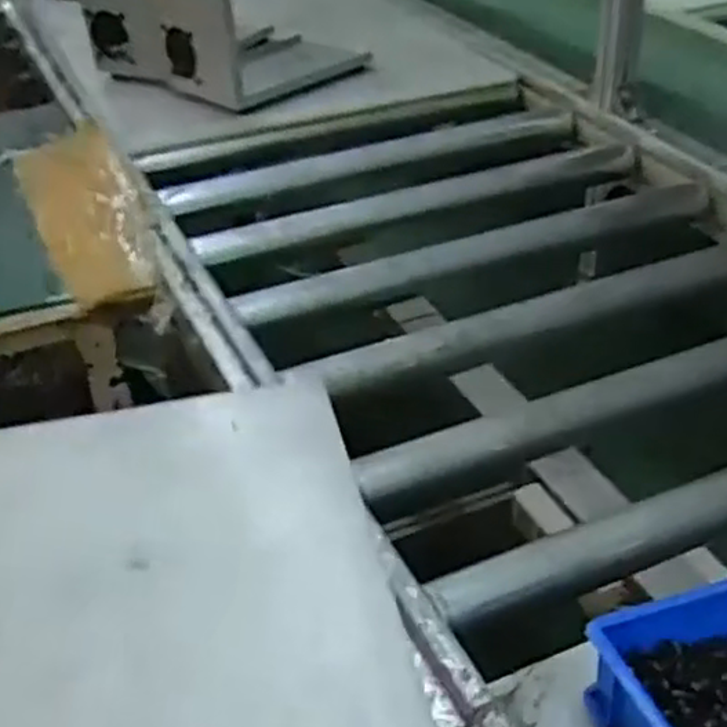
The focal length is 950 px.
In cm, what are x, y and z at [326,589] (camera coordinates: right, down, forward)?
(-2.0, 12.1, 49.7)

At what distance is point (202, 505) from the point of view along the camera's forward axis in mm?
565

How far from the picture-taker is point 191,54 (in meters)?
1.38

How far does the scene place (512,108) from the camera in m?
1.41

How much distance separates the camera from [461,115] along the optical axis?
4.614ft

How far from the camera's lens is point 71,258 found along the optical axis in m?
1.06

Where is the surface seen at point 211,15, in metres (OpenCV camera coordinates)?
(-0.192, -0.442, 1.320)

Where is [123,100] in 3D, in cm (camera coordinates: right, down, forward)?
(-34.8, -37.8, 148.7)

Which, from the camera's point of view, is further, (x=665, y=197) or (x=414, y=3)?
(x=414, y=3)

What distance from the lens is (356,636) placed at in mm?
466

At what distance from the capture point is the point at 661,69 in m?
1.36

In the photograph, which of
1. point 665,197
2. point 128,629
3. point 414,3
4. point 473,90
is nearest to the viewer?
point 128,629

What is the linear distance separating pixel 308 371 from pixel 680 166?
584 millimetres

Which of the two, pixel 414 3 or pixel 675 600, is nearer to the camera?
pixel 675 600

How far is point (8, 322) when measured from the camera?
38.96 inches

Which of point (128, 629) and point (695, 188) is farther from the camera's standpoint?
point (695, 188)

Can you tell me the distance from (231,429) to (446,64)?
1063 mm

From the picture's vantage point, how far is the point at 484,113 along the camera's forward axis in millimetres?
1403

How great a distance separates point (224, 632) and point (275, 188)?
87.8cm

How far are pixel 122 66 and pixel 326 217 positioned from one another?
1.770 ft

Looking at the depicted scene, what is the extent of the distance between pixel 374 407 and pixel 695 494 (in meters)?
0.48

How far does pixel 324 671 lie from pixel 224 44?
106.0 cm

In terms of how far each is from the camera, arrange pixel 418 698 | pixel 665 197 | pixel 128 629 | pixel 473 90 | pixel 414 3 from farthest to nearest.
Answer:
pixel 414 3 > pixel 473 90 > pixel 665 197 > pixel 128 629 > pixel 418 698
